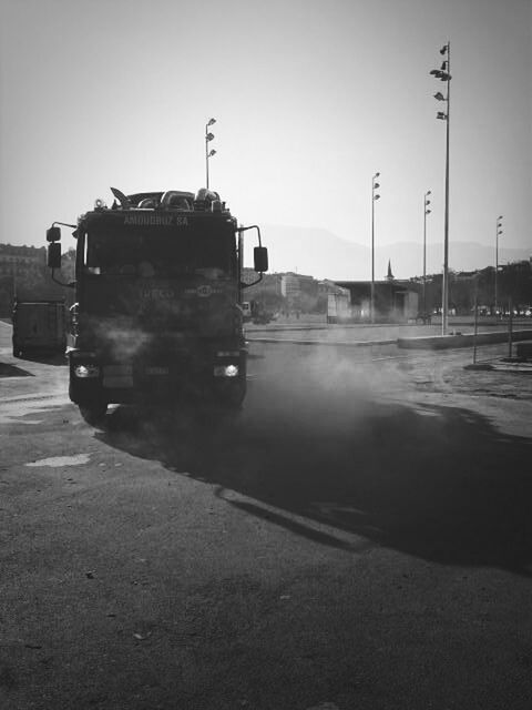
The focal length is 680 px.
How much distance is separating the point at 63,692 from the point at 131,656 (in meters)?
0.39

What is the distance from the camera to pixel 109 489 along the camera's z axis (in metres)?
6.55

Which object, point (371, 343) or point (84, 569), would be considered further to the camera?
point (371, 343)

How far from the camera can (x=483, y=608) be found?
3.82 meters

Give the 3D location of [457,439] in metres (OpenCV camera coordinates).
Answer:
(2.58, 1.15, 9.14)

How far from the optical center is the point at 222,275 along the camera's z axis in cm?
1011

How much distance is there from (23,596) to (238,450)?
4.61 meters

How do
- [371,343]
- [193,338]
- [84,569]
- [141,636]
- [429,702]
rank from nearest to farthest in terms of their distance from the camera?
[429,702]
[141,636]
[84,569]
[193,338]
[371,343]

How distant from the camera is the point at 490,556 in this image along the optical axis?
466cm

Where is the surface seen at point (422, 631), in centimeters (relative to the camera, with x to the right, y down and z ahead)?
(82, 144, 353)

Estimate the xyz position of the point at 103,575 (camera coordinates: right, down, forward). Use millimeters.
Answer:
(-1037, 1406, 4320)

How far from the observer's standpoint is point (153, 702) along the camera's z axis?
2.87 m

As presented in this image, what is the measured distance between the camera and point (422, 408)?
40.3 ft

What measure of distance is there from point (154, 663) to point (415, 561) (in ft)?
6.77

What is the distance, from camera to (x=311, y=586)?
4.15 m

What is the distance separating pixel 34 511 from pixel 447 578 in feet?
11.3

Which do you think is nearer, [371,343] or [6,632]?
[6,632]

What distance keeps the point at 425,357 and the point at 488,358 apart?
2297mm

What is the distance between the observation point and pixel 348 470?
7320mm

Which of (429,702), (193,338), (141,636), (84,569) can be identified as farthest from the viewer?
(193,338)

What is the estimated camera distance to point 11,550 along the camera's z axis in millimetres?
4773

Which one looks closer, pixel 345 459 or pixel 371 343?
pixel 345 459

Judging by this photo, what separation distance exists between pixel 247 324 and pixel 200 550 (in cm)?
6781
